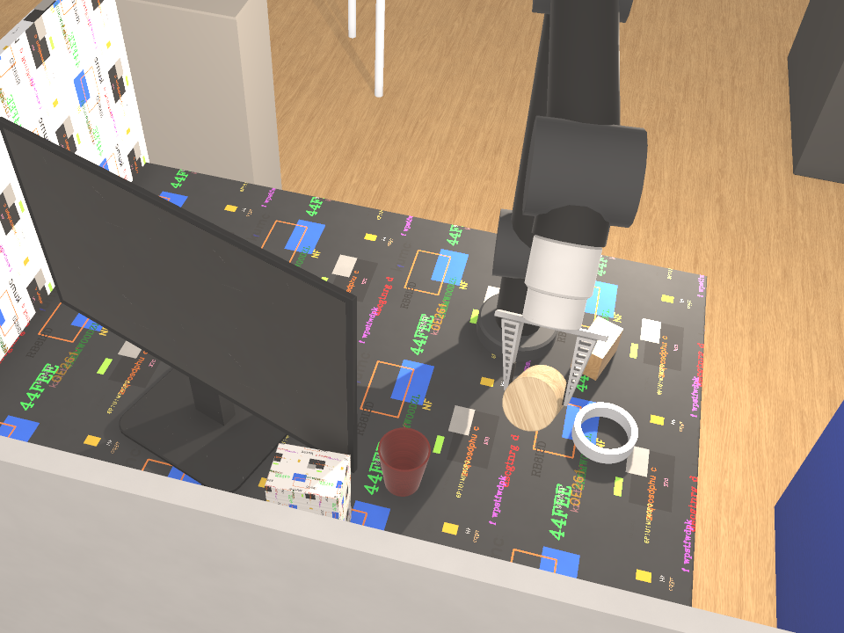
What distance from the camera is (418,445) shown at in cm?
128.2

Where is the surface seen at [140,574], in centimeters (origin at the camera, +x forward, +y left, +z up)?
(77.7, 24.0, -22.0)

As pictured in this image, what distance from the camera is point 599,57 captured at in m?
0.950

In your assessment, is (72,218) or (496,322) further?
(496,322)

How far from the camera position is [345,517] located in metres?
1.207

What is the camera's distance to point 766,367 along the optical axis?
7.751ft

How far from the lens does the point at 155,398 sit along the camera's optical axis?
137.5cm

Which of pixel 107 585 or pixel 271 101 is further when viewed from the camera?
pixel 271 101

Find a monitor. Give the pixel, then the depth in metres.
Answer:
(195, 318), 1.164 metres

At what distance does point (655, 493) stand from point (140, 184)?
108.0 cm

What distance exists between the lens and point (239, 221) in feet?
5.457

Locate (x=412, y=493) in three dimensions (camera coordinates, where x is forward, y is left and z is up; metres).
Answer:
(1.298, 0.013, -0.252)

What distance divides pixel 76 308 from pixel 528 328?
2.262 feet

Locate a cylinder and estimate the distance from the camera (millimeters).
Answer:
[534, 397], 944 millimeters

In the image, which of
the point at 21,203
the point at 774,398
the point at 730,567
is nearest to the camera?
the point at 21,203

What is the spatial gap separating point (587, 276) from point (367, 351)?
2.010 ft

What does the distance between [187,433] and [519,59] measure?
7.689ft

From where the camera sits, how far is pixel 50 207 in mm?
1192

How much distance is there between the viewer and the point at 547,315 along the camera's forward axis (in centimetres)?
93.1
